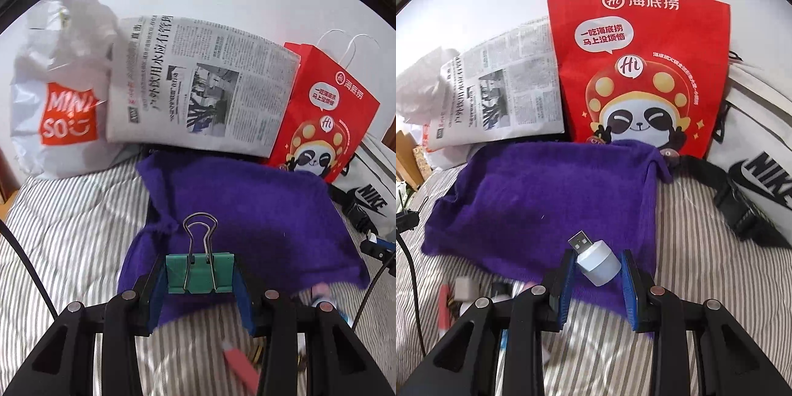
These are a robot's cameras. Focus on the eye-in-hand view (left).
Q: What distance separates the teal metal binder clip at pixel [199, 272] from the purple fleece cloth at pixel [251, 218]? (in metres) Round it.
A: I get 0.18 m.
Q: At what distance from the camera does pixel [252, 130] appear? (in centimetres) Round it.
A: Around 27 cm.
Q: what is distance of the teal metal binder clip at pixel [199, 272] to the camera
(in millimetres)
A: It's roughly 105 mm from the lens.
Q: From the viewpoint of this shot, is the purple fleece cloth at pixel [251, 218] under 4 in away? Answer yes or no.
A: no
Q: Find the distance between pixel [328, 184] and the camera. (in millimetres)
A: Approximately 367 mm.
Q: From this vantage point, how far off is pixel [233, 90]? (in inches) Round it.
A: I'd say 9 in.
